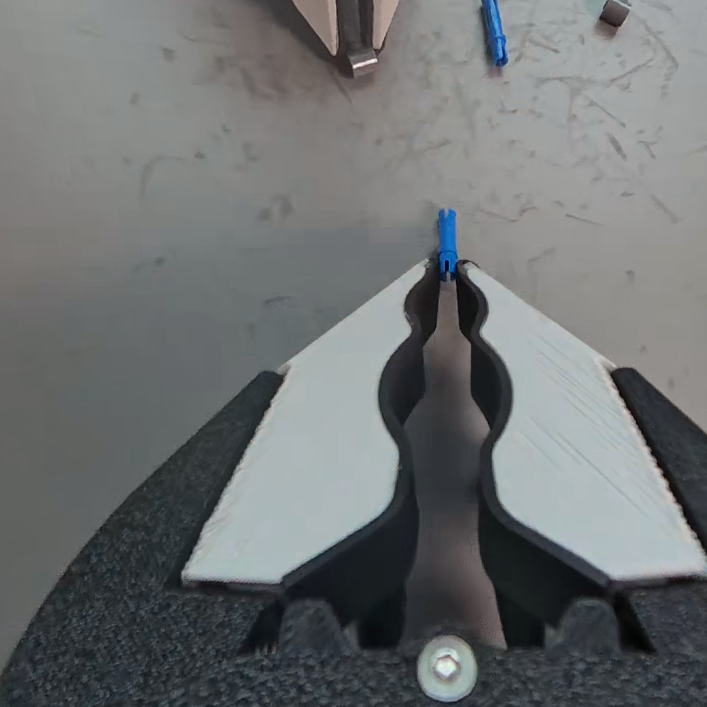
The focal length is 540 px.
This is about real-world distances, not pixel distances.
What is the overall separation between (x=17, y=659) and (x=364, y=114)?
145mm

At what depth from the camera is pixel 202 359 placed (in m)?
0.150

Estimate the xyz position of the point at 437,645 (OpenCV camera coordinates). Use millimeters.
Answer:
(10, 30, 58)

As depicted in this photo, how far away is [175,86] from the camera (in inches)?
6.28

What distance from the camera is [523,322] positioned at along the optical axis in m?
0.104

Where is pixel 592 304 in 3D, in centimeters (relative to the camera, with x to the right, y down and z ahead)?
(7.3, -1.5, 15.3)

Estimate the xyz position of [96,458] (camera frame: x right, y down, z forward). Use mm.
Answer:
(-60, 24, 147)

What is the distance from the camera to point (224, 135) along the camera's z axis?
15.8cm

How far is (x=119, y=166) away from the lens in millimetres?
156

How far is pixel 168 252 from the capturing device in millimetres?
154

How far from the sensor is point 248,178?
15.7 cm

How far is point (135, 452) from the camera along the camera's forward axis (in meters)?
0.147

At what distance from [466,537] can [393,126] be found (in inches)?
4.73

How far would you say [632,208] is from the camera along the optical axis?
0.157m
